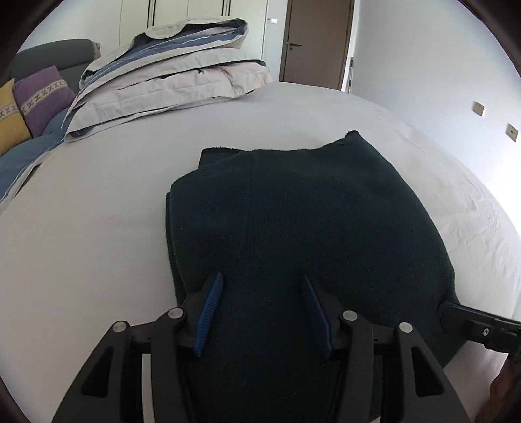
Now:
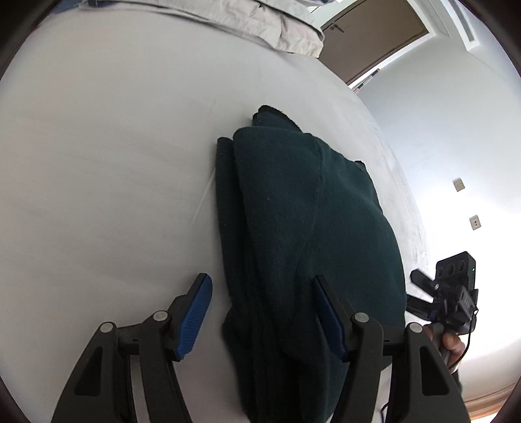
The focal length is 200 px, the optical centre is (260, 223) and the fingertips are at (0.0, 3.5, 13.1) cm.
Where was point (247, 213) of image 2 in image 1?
[175, 244]
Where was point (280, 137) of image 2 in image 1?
[205, 171]
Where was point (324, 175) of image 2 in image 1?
[256, 180]
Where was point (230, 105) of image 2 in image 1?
[185, 166]
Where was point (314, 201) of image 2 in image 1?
[242, 211]
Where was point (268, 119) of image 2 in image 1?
[204, 160]
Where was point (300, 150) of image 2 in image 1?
[224, 172]
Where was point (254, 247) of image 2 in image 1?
[177, 271]
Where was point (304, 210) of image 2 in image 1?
[226, 226]
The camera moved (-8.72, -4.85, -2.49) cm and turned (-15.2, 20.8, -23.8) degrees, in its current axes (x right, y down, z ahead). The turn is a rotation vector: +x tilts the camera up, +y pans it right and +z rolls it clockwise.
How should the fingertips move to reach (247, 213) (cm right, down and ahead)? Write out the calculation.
Match in image 1: (175, 244)
Lens distortion: small
Corrected for the turn = (175, 244) rotated by (15.2, -20.8, 23.8) degrees = (75, 123)
Disparity in x = 75 − 247 = -172 px
Pixels from centre = 75 − 260 = -185 px
Depth = (focal length × move right − pixels from centre × move ahead) ÷ disparity = (200 × (-8.72) − (-185) × (-2.49)) ÷ (-172) = (-1744 − 460.65) ÷ (-172) = -2204.65 ÷ (-172) = 12.8 cm
Right of the camera = (x − centre x) × depth ÷ focal length = (247 − 260) × 12.8 ÷ 200 = -0.8 cm
Down from the camera = (y − centre y) × depth ÷ focal length = (213 − 223) × 12.8 ÷ 200 = -0.6 cm
From the fingertips = (right, down, depth) − fingertips = (-0.8, -0.6, 12.8) − (0.0, 3.5, 13.1) = (-0.8, -4.1, -0.3) cm
Between the fingers? no
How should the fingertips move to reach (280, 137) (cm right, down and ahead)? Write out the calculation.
Match in image 1: (205, 171)
Lens distortion: small
Corrected for the turn = (205, 171) rotated by (15.2, -20.8, 23.8) degrees = (151, 50)
Disparity in x = 151 − 280 = -129 px
Pixels from centre = 151 − 260 = -109 px
Depth = (focal length × move right − pixels from centre × move ahead) ÷ disparity = (200 × (-8.72) − (-109) × (-2.49)) ÷ (-129) = (-1744 − 271.41) ÷ (-129) = -2015.41 ÷ (-129) = 15.6 cm
Right of the camera ≈ 1.7 cm
Down from the camera ≈ -7.2 cm
From the fingertips = (right, down, depth) − fingertips = (1.7, -7.2, 15.6) − (0.0, 3.5, 13.1) = (1.7, -10.7, 2.5) cm
Between the fingers? no
